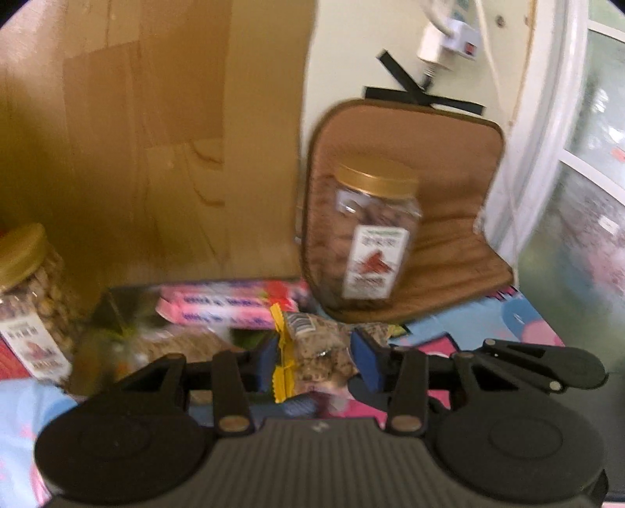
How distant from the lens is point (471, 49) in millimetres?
233

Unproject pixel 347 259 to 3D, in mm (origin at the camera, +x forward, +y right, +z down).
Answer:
(311, 30, -10)

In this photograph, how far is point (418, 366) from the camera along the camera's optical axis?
86 mm

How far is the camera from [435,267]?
0.440 metres

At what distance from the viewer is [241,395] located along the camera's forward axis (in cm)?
7.1

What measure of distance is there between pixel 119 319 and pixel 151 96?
22.9 cm

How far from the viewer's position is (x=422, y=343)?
0.320 meters

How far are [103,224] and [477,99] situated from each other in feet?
1.843

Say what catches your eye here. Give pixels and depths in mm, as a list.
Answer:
- snack packet (312,351): 144 mm
- brown cushion (449,242): 484 mm
- gold-lidded pecan jar (371,238): 296 mm
- cartoon tablecloth (519,317): 370 mm
- pink wrapped pack (231,307): 258 mm

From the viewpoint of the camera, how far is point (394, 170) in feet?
0.965

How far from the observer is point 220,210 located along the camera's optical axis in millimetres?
336

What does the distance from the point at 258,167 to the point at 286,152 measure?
3.6 centimetres

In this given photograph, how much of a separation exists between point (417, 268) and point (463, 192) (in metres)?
0.166

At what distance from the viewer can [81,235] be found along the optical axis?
0.269m

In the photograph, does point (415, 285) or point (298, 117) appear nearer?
point (298, 117)

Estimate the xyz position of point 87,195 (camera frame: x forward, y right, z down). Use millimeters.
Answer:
(246, -264, -83)

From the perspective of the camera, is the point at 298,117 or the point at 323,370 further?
the point at 298,117
